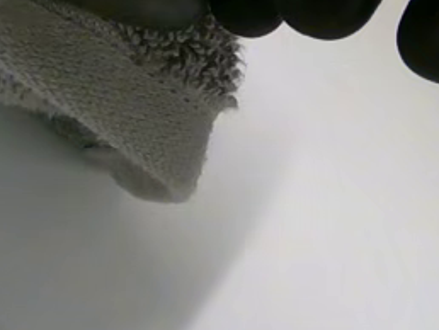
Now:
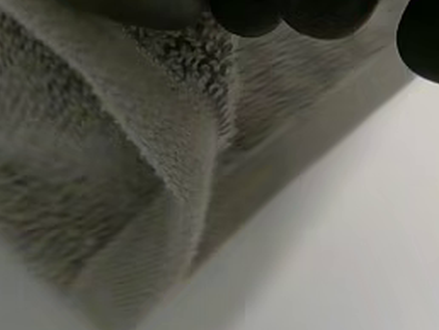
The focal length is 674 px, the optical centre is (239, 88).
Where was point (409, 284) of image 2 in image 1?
[183, 254]
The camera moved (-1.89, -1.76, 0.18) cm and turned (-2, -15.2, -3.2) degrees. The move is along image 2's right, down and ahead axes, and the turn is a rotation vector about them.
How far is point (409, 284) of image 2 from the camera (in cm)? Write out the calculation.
In image 1: (183, 254)
Lens distortion: small
Without the rotation = (183, 254) rotated by (2, 15.2, 3.2) degrees = (354, 233)
Parallax in x = 354 - 409 = -55 px
Pixels from centre = 354 - 239 = 115 px
Depth = (focal length * move right - pixels from centre * move ahead) / parallax = (674 * (-1.89) - 115 * 0.18) / (-55) = (-1273.86 - 20.7) / (-55) = -1294.56 / (-55) = 23.5 cm
